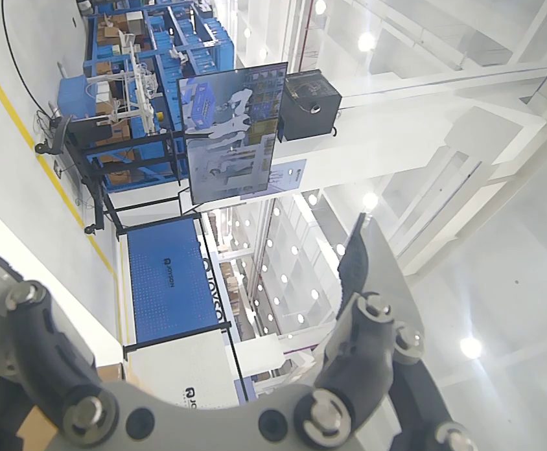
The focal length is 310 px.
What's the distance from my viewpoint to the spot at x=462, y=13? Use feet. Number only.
12.7
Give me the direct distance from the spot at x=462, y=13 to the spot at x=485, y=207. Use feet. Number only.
8.7
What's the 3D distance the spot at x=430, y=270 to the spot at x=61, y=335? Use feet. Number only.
20.6
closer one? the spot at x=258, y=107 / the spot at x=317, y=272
spot at x=258, y=107
